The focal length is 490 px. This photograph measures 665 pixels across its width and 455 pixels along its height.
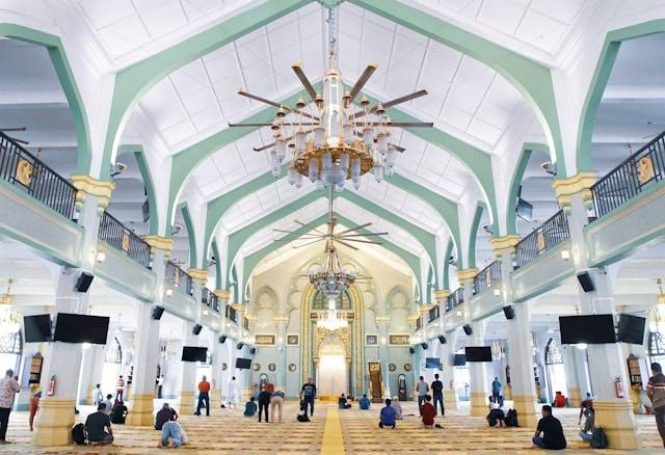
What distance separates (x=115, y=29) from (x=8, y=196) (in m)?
3.46

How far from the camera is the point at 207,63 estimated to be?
9539 millimetres

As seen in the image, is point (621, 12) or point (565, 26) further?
point (565, 26)

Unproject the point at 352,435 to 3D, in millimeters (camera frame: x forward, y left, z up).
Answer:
(8305, -343, -3528)

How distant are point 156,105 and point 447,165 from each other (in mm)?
7562

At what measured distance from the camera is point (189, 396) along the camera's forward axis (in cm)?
1351

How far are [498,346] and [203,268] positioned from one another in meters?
15.5

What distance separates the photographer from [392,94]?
1152 centimetres

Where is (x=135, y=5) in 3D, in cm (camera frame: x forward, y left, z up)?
(762, 306, 345)

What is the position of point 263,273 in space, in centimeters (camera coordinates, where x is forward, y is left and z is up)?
(2455, 346, -231)

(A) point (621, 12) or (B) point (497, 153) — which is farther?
(B) point (497, 153)

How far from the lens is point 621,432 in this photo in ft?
21.9

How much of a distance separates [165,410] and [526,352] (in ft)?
23.2

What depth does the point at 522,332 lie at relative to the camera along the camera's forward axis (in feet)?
33.9

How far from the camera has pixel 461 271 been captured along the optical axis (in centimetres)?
1420

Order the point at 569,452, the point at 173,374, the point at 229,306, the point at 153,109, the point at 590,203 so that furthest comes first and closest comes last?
1. the point at 173,374
2. the point at 229,306
3. the point at 153,109
4. the point at 590,203
5. the point at 569,452

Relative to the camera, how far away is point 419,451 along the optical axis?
21.0 ft

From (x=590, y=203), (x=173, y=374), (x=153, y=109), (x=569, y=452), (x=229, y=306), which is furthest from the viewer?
(x=173, y=374)

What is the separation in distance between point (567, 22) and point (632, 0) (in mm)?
1327

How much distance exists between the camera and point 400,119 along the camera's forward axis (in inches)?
462

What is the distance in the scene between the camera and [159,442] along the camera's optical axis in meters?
6.95

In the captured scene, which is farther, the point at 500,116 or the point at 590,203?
the point at 500,116

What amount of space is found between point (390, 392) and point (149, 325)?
14.7m
